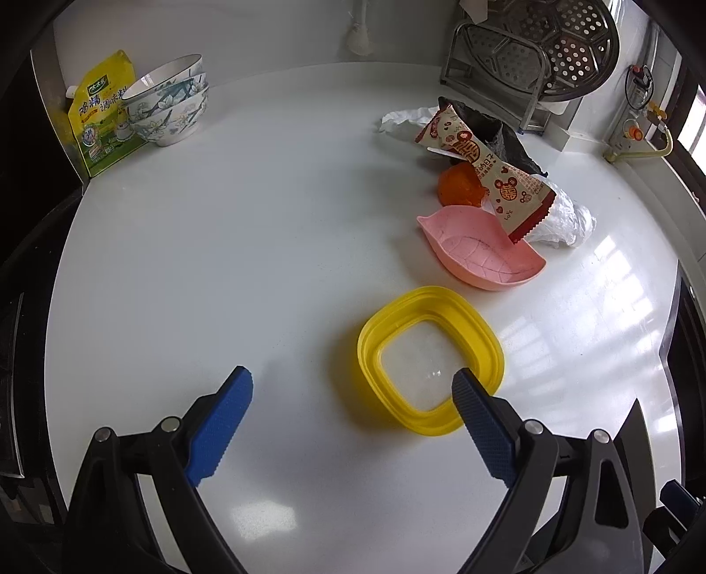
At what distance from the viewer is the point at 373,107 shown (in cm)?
29.9

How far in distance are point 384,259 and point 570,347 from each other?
0.155 m

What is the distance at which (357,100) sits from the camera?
12.17 inches

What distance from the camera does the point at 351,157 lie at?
231mm

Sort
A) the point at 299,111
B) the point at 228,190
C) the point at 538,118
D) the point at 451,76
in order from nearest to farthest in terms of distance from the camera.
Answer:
the point at 228,190, the point at 299,111, the point at 538,118, the point at 451,76

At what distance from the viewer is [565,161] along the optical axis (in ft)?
0.980

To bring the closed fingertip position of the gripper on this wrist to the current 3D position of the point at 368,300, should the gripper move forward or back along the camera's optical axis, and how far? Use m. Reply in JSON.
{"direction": "forward", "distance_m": 0.028}

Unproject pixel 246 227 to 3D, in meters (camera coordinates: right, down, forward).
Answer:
(-0.077, -0.050, 0.183)

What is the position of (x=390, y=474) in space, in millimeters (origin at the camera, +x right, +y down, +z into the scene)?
(19, 89, 113)

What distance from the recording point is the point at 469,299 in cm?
16.3

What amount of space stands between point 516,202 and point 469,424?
0.136 m

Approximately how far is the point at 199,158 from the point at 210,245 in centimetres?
14.2

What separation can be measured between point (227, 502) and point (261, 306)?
115 millimetres

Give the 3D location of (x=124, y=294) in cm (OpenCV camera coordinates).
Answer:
(-17.2, -0.1, 15.1)

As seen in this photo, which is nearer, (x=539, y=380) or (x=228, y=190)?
(x=539, y=380)

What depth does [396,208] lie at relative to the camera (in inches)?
7.81

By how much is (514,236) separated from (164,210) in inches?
11.15

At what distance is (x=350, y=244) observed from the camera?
0.586 ft

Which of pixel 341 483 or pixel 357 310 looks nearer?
pixel 341 483

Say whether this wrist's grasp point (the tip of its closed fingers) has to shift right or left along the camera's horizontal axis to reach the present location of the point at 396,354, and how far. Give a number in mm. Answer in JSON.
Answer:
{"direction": "right", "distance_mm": 24}

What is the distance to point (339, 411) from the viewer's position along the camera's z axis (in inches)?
5.04

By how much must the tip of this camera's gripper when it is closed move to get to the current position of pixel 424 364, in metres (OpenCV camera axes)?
(0.040, 0.003, 0.011)

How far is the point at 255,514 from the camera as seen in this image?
9.7 centimetres

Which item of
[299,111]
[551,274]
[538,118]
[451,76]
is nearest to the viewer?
[551,274]

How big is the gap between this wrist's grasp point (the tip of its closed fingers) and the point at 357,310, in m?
0.037

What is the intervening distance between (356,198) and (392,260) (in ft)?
0.210

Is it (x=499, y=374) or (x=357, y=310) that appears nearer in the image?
(x=499, y=374)
